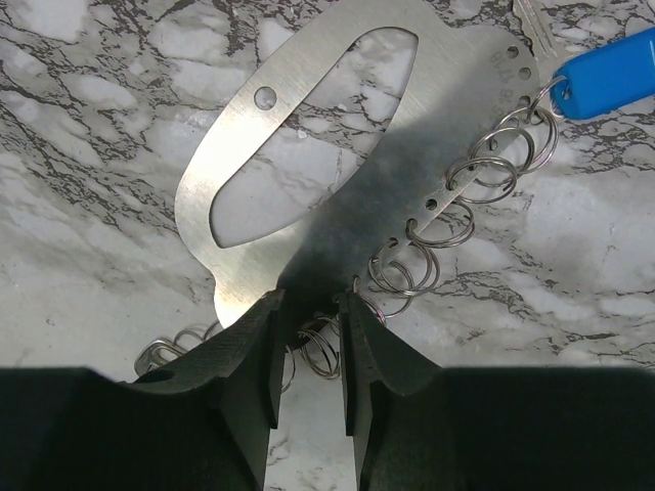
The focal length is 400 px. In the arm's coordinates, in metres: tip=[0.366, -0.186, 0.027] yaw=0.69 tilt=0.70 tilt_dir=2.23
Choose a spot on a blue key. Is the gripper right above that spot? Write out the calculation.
Blue key: pixel (604, 72)
Going straight down, the gripper lands at: (313, 294)
Offset right in the picture ~ 0.103 m
Offset up in the picture ~ 0.082 m
Picture right, in the arm's axes = (cos(yaw), sin(yaw)) = (cos(0.69), sin(0.69)) = (0.771, 0.637)
Picture up, in the arm's axes = (-sin(yaw), cos(yaw)) = (-0.637, 0.771)
Move = offset right * picture right + offset up * picture up = 0.103 * (0.771, 0.637) + 0.082 * (-0.637, 0.771) = (0.027, 0.129) m
New position = tip + move = (0.366, -0.186) + (0.027, 0.129) = (0.393, -0.057) m
Length of the move = sqrt(0.027**2 + 0.129**2) = 0.132 m
Lined up (within 0.02 m)? 0.132 >= 0.02, so no
